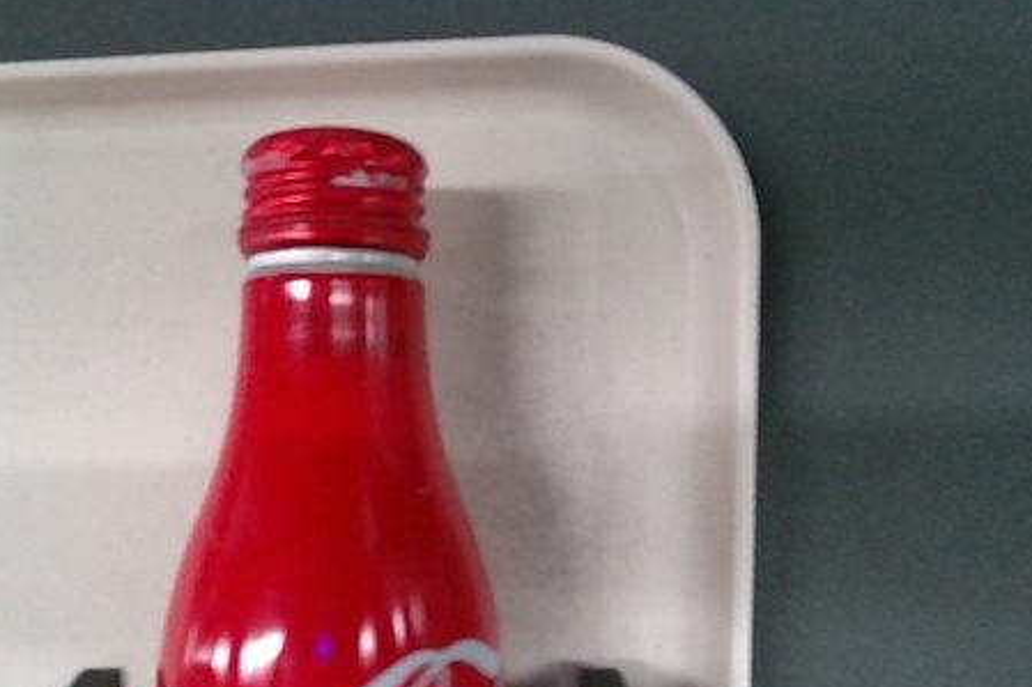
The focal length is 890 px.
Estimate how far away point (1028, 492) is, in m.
0.155
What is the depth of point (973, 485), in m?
0.157
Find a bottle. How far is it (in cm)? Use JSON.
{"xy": [327, 676], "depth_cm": 11.7}
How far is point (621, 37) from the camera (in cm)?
16.8
